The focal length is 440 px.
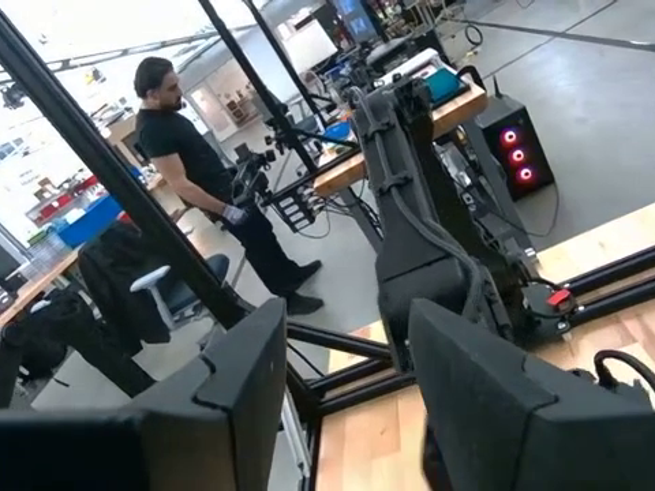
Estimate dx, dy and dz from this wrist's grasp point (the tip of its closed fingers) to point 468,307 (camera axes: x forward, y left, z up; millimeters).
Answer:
(191, -88, -24)

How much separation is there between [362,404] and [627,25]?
4.202 metres

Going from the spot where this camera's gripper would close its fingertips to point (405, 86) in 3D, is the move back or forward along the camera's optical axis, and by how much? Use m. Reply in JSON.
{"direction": "forward", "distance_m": 0.317}

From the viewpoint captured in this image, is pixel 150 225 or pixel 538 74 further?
pixel 538 74

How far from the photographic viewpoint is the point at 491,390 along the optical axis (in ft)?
0.228

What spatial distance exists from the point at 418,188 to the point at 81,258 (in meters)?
2.568

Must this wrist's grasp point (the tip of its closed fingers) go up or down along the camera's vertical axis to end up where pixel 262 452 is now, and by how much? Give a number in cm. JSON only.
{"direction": "down", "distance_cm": 1.9}

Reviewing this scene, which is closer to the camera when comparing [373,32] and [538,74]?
[373,32]

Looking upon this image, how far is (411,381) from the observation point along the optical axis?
2.309 feet

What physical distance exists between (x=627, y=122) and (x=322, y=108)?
1.749 meters

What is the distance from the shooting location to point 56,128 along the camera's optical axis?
21.26 inches

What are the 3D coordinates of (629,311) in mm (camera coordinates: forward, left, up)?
(599, -401, -88)

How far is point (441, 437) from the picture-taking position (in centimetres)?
9.0

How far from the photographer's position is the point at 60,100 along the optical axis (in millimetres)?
531

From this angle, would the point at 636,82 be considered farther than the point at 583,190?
Yes

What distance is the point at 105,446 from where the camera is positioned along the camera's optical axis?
0.034 meters

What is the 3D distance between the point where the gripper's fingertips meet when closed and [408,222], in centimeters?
24.7

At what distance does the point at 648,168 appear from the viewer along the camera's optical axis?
2.158 m

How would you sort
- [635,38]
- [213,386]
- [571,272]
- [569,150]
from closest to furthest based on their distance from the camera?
1. [213,386]
2. [571,272]
3. [569,150]
4. [635,38]

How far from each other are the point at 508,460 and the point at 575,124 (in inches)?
129.25

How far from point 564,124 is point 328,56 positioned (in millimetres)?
1621

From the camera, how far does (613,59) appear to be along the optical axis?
10.888ft

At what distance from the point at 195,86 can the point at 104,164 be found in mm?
4887

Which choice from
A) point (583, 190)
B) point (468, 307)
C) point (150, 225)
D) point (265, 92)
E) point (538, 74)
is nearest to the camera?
point (468, 307)

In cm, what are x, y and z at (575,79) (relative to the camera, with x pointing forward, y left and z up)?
(337.7, -186.5, 125.1)

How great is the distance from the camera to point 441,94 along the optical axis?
186.1 centimetres

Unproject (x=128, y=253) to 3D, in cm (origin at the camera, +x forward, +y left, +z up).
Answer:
(262.3, 119.7, -4.4)
